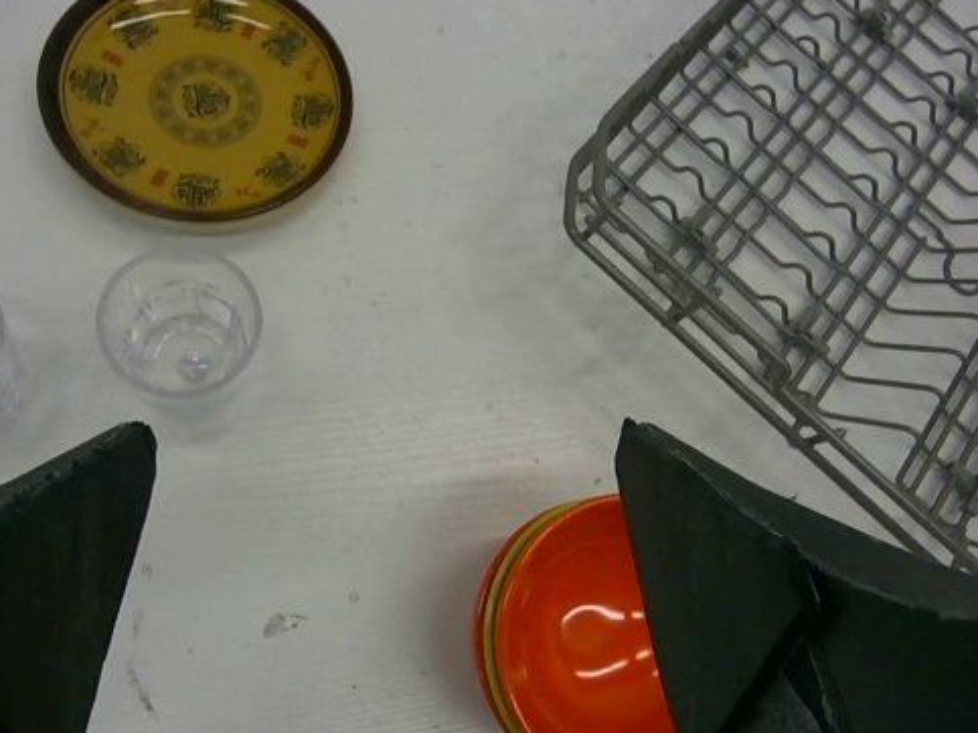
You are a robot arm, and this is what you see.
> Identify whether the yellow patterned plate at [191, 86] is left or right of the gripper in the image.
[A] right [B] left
B
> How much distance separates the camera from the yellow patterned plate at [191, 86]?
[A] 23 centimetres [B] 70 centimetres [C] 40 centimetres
C
